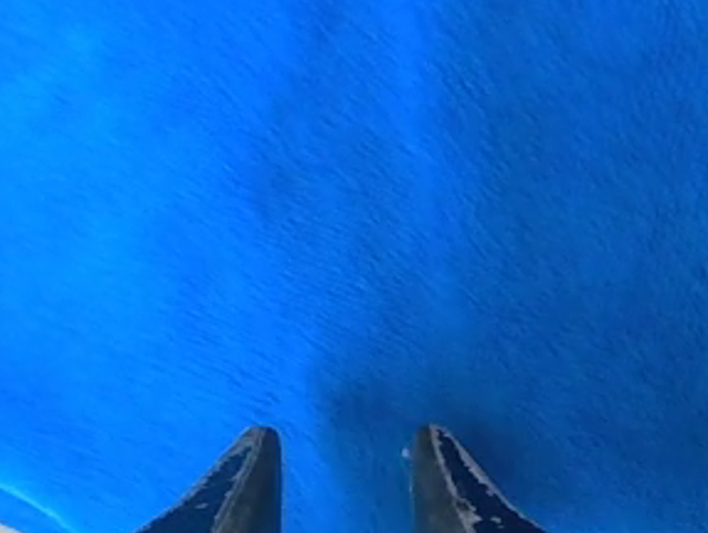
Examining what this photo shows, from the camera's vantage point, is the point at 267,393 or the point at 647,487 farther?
the point at 267,393

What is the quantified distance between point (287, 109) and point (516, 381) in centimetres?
5.5

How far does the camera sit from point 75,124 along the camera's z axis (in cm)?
17.2

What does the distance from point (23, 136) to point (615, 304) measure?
0.109 meters

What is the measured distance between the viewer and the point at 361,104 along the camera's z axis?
0.483 feet

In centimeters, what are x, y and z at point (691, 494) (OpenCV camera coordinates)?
(4.9, 3.3, 13.7)

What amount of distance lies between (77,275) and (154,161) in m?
0.028

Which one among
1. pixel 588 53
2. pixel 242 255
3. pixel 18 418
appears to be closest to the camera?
pixel 588 53

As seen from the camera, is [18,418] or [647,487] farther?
[18,418]

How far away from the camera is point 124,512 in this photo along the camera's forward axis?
182 mm

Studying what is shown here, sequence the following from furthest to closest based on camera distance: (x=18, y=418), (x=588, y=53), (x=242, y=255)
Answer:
(x=18, y=418) → (x=242, y=255) → (x=588, y=53)

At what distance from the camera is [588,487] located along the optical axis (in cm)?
14.2

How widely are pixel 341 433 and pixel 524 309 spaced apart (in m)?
0.038

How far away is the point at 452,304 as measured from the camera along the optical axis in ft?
0.481

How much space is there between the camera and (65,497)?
189mm

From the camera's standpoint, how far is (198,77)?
0.521ft

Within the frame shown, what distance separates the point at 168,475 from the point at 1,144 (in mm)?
68

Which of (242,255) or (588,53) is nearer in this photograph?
(588,53)

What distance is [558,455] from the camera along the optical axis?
0.143 metres

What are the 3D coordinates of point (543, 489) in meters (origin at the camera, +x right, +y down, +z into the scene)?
(0.029, 0.034, 0.145)

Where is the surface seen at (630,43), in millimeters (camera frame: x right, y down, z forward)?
(37, -30, 130)

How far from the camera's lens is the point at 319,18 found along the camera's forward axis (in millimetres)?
148
